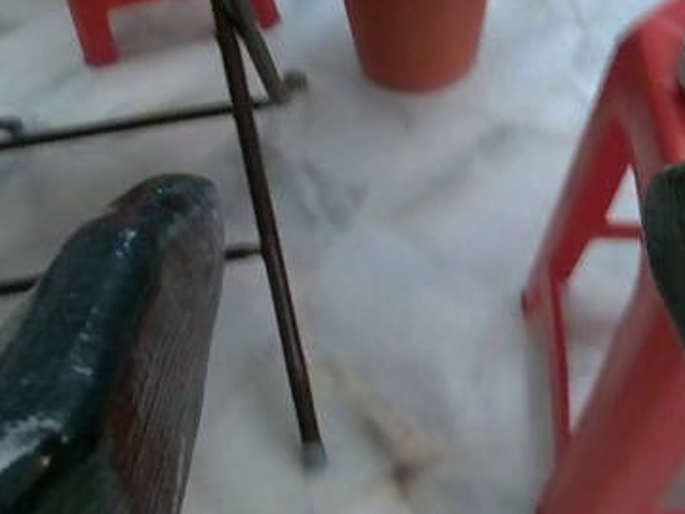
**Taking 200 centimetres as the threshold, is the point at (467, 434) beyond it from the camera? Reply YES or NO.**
NO

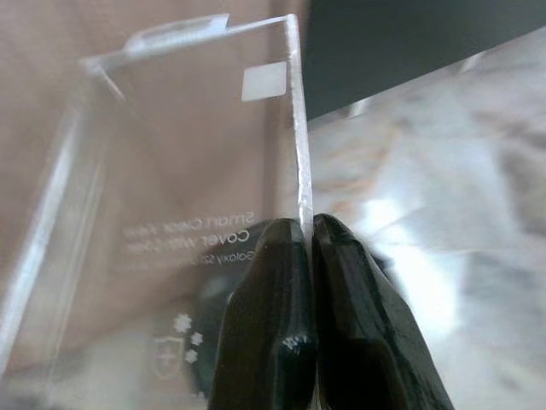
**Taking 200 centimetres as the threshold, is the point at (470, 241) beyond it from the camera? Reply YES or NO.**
NO

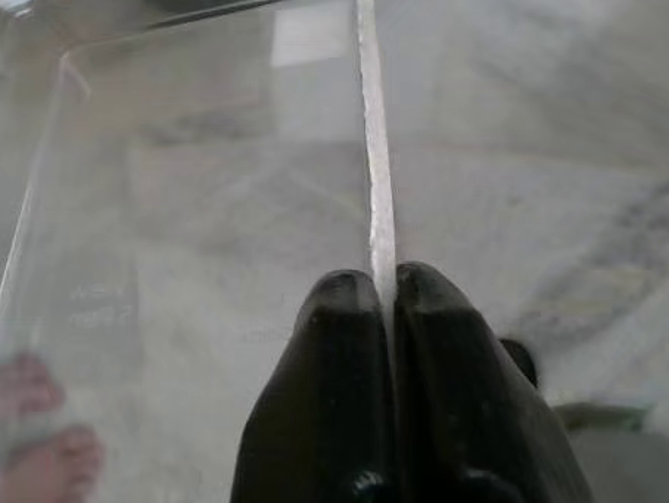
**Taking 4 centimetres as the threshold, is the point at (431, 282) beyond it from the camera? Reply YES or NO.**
YES

